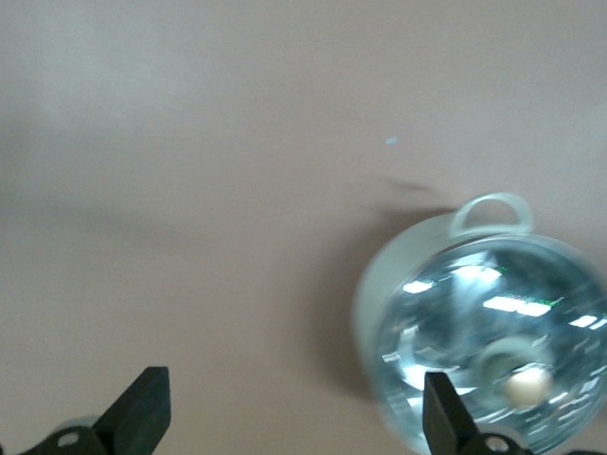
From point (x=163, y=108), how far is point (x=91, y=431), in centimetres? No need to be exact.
approximately 44 centimetres
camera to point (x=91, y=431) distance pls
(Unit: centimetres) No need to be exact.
approximately 11 centimetres
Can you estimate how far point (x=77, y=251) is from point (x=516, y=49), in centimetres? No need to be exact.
approximately 56 centimetres
